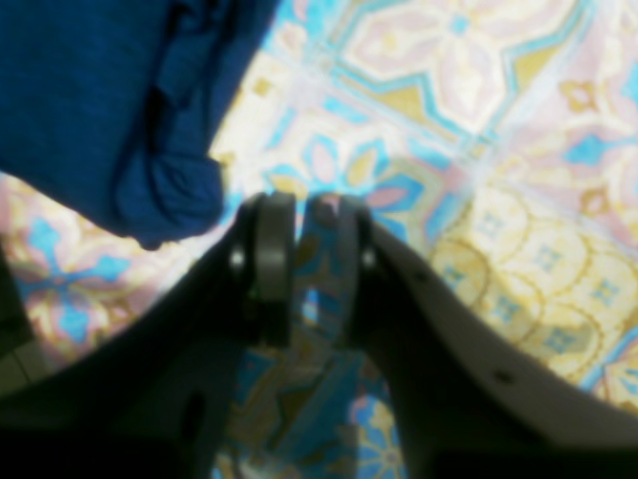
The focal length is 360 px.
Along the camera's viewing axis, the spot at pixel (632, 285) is 16.2 centimeters out.
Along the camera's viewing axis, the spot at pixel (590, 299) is 16.3 centimeters out.
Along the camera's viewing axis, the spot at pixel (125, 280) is 16.7 centimeters out.
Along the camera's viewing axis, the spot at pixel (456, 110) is 15.4 centimeters out.
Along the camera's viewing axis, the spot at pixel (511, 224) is 16.0 centimeters out.
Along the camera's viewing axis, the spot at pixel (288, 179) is 16.0 centimeters out.
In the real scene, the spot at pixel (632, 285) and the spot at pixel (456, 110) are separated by 10.9 centimeters, point to point.
